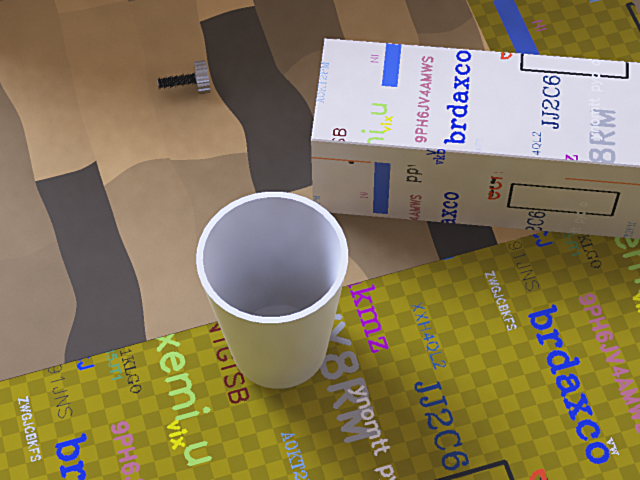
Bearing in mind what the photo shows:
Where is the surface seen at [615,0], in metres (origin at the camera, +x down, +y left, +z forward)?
(-0.145, -0.179, 0.896)

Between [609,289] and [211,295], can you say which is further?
[609,289]

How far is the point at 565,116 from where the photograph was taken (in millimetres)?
766

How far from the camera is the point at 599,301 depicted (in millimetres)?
791

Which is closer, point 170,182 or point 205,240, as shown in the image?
point 205,240

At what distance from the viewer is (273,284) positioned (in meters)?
0.772

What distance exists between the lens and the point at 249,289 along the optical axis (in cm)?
76.7

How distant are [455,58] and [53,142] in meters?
0.236

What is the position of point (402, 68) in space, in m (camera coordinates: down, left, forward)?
(-0.091, -0.044, 0.783)

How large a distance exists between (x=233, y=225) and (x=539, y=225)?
0.184 meters

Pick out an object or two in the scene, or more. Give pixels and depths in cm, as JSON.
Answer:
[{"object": "bolt", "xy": [190, 78], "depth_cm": 85.5}]

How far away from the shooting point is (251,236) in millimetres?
736

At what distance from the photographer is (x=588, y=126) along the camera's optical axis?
763 millimetres

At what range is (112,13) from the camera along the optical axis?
2.936ft

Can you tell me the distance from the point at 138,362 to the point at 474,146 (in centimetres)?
20.8

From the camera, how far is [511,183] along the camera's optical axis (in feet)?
2.544

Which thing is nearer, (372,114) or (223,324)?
(223,324)

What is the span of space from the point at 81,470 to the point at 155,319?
0.299 feet
